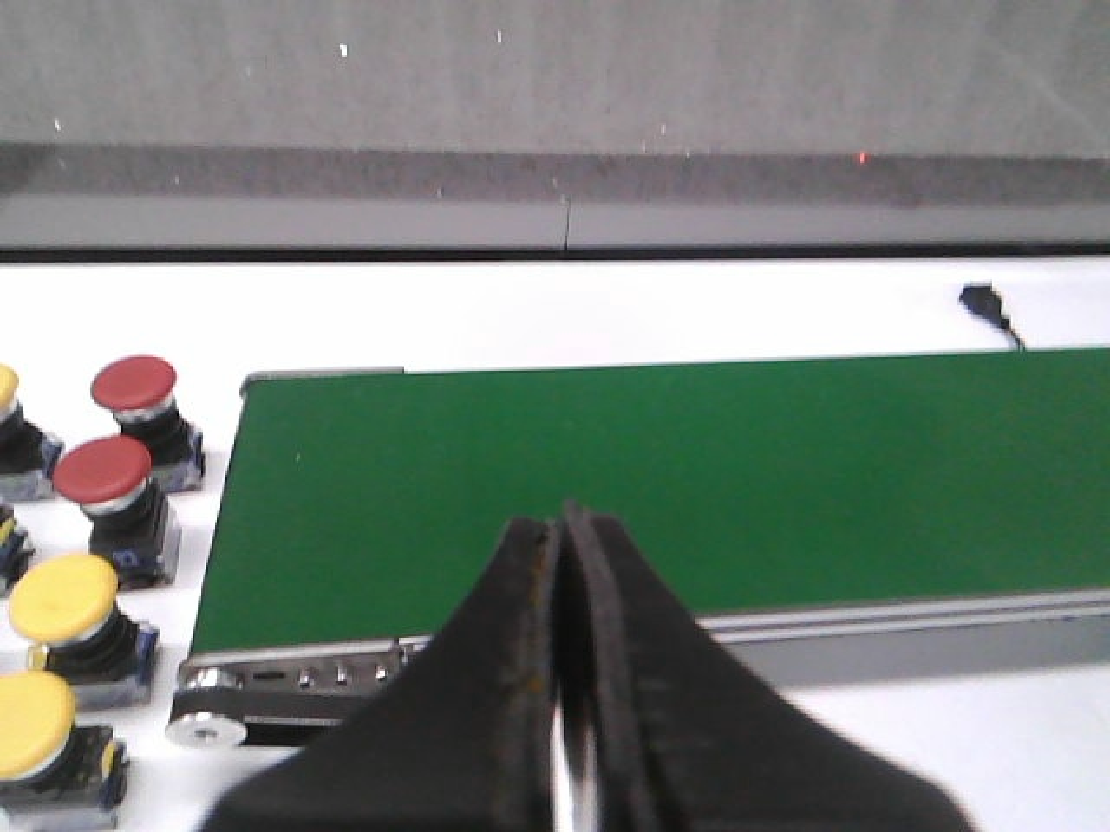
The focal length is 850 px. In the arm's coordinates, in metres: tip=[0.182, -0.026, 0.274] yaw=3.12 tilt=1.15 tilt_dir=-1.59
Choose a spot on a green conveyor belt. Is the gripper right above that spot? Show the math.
Green conveyor belt: at (659, 477)
Going straight down, the gripper lands: below the image
Error right in the image: about 0.054 m
Error up in the image: about 0.192 m
Image right, in the arm's axes = (cos(yaw), sin(yaw)) = (cos(3.12), sin(3.12)) = (-1.000, 0.022)
Image up, in the arm's axes = (-sin(yaw), cos(yaw)) = (-0.022, -1.000)
Move = error right * image right + error up * image up = 0.054 * (-1.000, 0.022) + 0.192 * (-0.022, -1.000) = (-0.058, -0.191) m
Target = tip + move = (0.182, -0.026) + (-0.058, -0.191) = (0.124, -0.217) m
Length of the move = sqrt((-0.058)^2 + (-0.191)^2) = 0.200 m
Lined up (within 0.02 m)? 0.200 >= 0.02, so no
